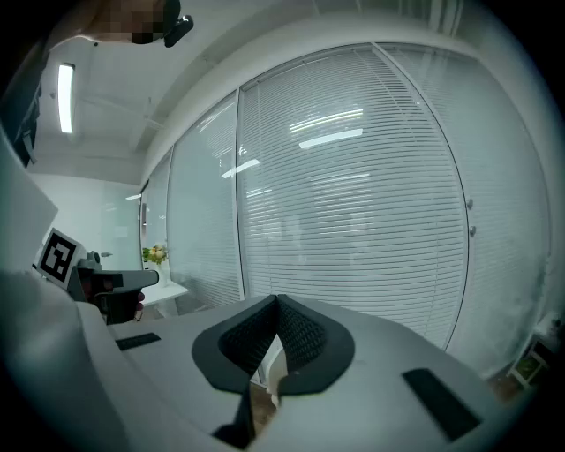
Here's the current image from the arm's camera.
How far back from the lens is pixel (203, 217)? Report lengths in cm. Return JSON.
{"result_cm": 70.8}
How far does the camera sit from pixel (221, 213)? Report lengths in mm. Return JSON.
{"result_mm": 656}
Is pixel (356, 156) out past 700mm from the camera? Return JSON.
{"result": false}
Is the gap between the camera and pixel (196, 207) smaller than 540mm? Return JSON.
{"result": false}
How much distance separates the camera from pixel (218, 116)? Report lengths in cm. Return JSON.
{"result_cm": 68.7}
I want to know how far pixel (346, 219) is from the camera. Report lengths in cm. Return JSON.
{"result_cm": 44.4}
